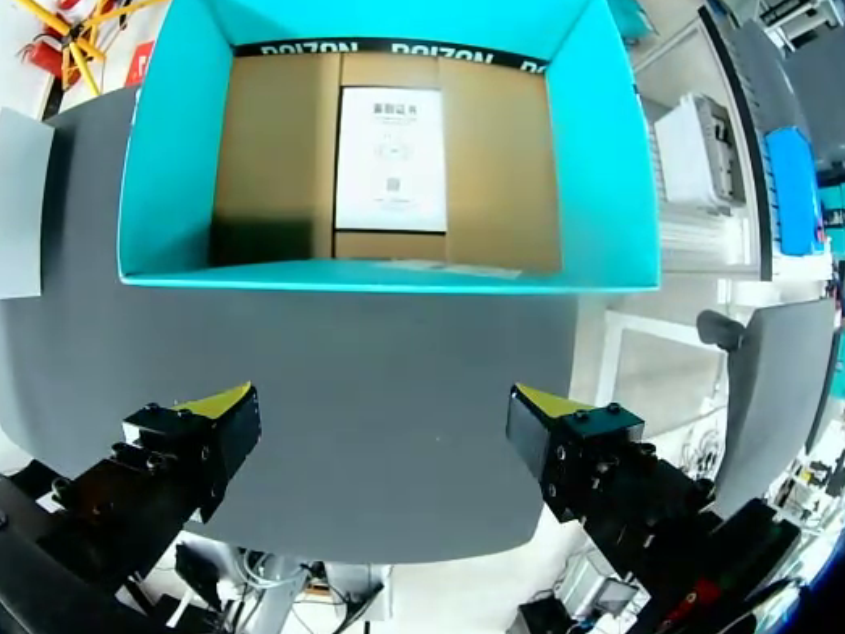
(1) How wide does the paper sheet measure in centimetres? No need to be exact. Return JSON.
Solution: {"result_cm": 11}
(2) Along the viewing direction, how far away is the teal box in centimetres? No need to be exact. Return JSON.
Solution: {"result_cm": 25}
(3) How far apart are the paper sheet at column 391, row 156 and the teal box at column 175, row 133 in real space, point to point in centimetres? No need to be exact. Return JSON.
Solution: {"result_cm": 22}
